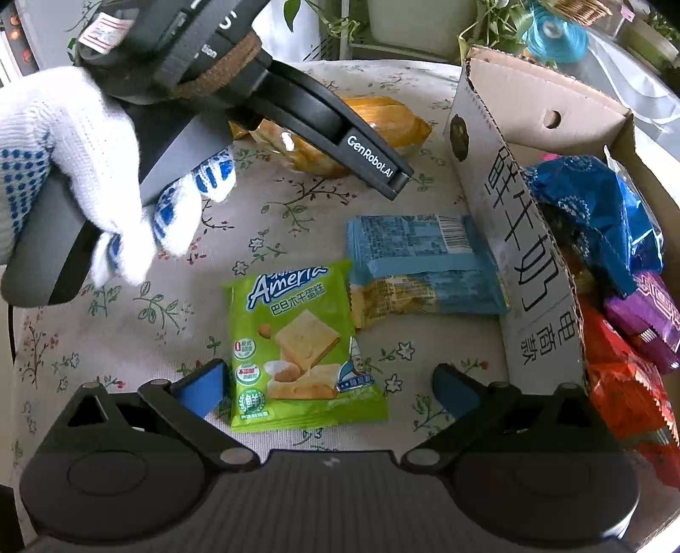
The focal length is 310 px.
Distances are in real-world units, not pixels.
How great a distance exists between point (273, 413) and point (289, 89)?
0.416 ft

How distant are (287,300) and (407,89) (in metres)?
0.28

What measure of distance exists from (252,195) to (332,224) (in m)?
0.06

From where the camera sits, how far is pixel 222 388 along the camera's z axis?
0.13 metres

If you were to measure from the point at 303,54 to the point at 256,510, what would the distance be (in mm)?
596

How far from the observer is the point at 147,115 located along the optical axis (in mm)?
87

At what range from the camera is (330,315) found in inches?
5.84

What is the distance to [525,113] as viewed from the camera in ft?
0.62

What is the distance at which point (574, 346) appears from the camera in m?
0.09

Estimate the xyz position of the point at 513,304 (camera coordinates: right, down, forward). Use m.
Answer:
(0.091, 0.007, 0.139)

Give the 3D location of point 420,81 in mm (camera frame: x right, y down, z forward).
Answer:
(109, -254, 312)

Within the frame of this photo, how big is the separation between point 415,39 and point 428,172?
469 mm

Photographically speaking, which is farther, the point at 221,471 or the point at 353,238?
the point at 353,238

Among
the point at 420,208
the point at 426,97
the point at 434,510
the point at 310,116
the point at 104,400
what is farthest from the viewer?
the point at 426,97

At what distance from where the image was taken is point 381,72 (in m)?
0.32

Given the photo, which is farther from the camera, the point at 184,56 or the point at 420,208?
the point at 420,208

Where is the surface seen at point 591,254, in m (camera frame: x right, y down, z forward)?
(0.118, -0.016, 0.106)

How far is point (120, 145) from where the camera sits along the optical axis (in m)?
0.07

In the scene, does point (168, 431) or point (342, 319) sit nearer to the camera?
point (168, 431)

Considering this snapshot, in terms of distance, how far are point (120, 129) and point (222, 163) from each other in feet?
0.20

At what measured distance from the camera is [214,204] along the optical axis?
0.20m

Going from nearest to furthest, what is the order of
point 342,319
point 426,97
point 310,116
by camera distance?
1. point 310,116
2. point 342,319
3. point 426,97

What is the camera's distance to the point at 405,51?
1.545 feet
